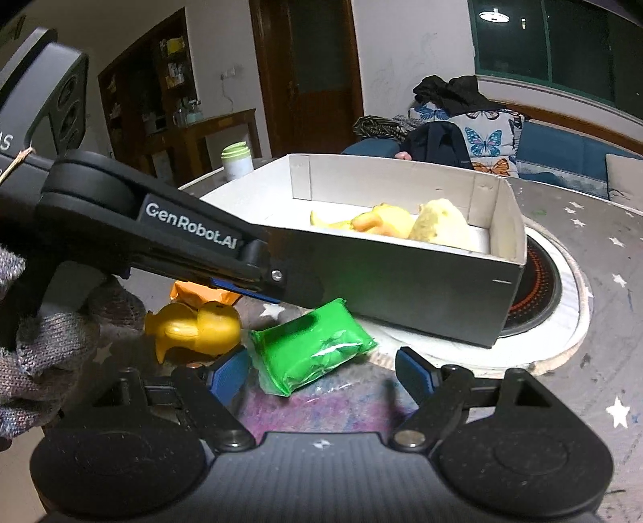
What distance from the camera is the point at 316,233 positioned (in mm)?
193

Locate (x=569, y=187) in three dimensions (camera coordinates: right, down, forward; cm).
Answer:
(142.8, -52.4, 121.6)

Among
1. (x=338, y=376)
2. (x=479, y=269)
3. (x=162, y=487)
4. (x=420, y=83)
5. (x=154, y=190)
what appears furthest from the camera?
(x=420, y=83)

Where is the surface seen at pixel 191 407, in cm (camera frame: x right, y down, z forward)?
(-3.4, 3.3, 6.7)

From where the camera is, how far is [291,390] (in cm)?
16.5

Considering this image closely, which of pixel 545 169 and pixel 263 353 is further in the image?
pixel 545 169

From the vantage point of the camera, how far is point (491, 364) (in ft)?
0.564

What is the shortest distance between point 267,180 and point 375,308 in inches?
9.14

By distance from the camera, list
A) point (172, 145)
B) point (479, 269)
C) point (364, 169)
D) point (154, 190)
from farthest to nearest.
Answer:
point (172, 145), point (364, 169), point (479, 269), point (154, 190)

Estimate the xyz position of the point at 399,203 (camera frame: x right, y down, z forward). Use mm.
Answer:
(96, -93, 351)

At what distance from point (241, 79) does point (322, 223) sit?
2.576 meters

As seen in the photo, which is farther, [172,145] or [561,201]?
[172,145]

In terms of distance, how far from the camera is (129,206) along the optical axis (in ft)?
0.246

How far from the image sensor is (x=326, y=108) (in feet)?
6.953

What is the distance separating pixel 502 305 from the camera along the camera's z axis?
162 mm

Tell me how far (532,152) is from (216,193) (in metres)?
1.820

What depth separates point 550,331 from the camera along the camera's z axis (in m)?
0.184

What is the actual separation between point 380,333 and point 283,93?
99.93 inches

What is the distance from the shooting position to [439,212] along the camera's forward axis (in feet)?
0.706

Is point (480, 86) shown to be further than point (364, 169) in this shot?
Yes

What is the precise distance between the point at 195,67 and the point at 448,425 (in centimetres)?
323.0

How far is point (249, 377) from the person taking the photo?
0.187 metres

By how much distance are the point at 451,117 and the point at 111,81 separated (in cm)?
445.2
